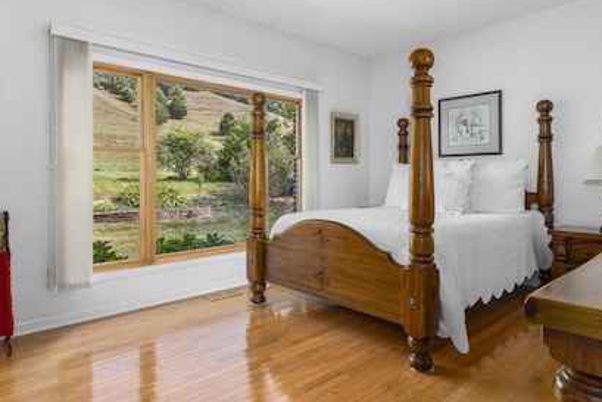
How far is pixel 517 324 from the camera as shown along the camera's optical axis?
2.93 m

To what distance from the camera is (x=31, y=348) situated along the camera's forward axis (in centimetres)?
261

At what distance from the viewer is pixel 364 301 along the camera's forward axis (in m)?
2.63

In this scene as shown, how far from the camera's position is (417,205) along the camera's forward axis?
2.26 meters

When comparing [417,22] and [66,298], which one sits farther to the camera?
[417,22]

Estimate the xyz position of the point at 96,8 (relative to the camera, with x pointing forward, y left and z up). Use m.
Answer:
(2.97, 1.57, 1.49)

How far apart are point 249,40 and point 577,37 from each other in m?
3.09

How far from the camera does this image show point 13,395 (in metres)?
2.07

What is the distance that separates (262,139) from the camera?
132 inches

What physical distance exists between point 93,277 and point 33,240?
51 centimetres

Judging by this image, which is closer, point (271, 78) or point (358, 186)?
point (271, 78)

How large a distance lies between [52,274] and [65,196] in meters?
0.57

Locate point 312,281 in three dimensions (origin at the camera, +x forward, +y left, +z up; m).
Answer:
(3.00, -0.09, -0.60)

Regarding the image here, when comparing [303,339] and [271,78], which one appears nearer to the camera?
[303,339]

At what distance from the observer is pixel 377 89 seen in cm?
513

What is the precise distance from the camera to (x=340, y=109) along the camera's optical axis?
4.90m

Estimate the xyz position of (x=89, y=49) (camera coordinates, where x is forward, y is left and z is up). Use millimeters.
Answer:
(2907, 1585, 1145)

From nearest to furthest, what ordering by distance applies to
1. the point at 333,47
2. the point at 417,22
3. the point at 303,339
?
the point at 303,339, the point at 417,22, the point at 333,47

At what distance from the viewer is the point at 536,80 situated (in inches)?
149

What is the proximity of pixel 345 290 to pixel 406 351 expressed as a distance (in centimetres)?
54

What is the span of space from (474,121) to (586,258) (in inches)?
68.4

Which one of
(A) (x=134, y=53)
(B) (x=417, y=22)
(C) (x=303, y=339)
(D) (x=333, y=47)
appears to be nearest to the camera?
(C) (x=303, y=339)

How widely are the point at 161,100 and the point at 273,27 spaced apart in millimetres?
1433
